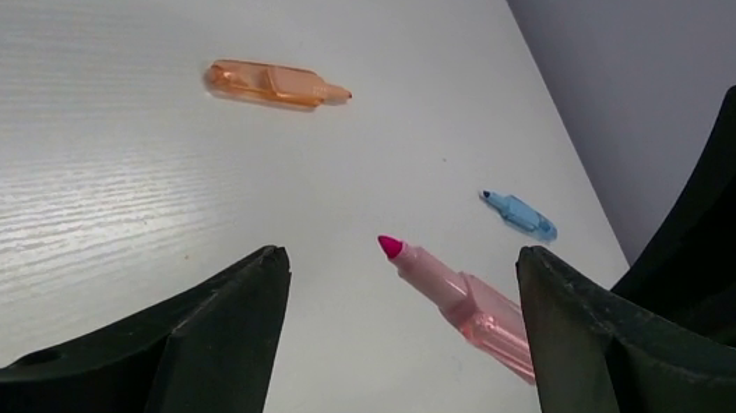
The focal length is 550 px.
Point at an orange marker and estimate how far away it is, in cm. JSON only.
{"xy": [273, 84], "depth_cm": 36.2}
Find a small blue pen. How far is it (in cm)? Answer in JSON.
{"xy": [520, 212], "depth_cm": 53.5}
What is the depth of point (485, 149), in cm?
55.6
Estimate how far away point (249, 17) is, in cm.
38.4
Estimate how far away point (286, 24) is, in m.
0.411
